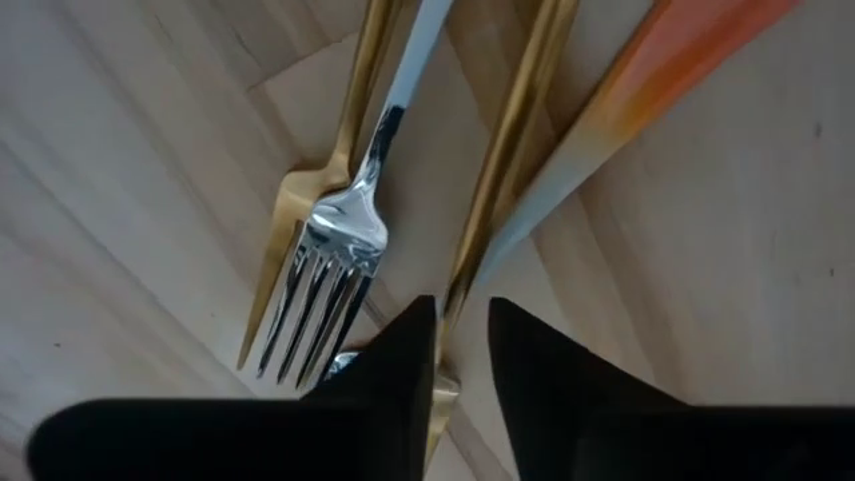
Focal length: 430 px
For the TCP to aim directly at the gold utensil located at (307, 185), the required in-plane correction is 3.9cm to the left and 3.3cm up.
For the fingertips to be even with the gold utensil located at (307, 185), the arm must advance 0.6cm.
